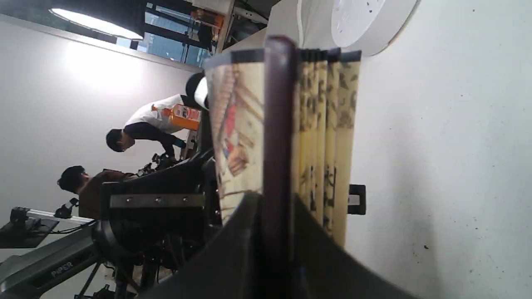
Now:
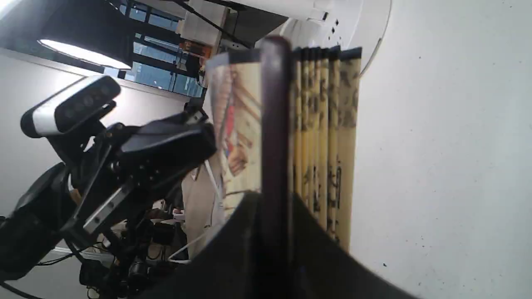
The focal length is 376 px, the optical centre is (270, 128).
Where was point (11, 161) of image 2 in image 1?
[28, 132]
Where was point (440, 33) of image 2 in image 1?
out of view
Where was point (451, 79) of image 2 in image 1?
[515, 33]
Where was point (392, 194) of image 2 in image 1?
[435, 168]
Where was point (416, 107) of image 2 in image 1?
[468, 68]
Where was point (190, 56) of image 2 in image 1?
[202, 26]
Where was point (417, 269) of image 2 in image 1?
[467, 253]
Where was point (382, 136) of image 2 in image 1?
[423, 103]
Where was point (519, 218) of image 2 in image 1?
out of view
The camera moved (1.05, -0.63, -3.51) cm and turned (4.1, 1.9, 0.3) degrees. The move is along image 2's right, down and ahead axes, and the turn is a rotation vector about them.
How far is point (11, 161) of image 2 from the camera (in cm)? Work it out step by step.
Same point in image 1: (28, 132)
Lens distortion: small
Corrected for the turn = (28, 132) rotated by (-4.1, -1.9, -0.3) degrees = (9, 161)
Parallax in x = 9 - 11 = -2 px, too small to triangulate
Depth by eye ≈ 309.4 cm
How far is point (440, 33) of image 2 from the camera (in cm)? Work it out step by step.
Same point in image 1: out of view, so can't triangulate
Depth by eye ≈ 30.5 cm
